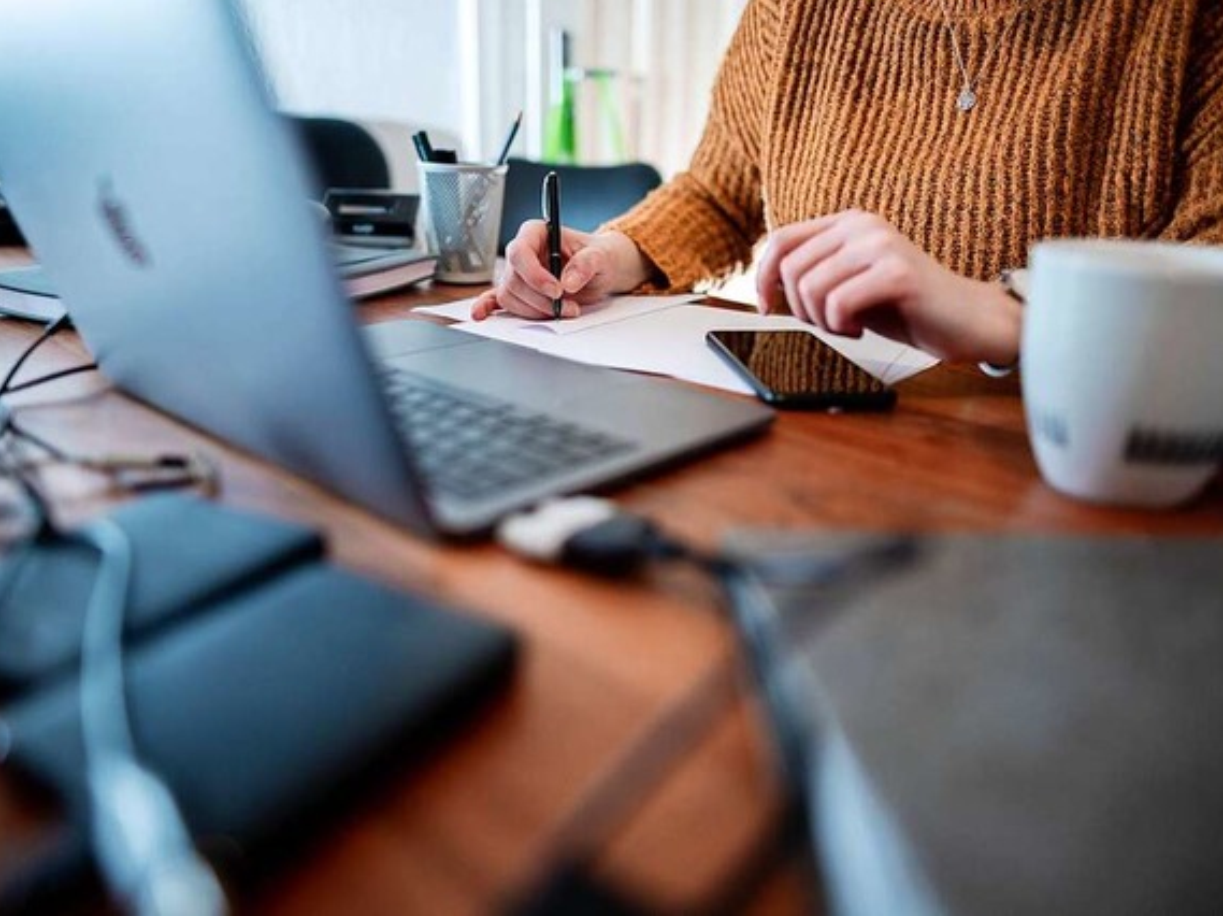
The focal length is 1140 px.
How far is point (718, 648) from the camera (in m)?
0.40
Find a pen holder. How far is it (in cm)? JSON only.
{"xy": [463, 218], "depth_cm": 99.2}
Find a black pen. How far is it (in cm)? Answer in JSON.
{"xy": [553, 235], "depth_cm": 84.3}
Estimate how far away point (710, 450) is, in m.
0.56
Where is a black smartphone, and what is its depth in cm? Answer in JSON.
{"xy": [798, 370], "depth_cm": 67.1}
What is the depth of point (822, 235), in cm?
67.6
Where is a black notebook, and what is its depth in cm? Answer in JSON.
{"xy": [276, 704], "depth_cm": 35.3}
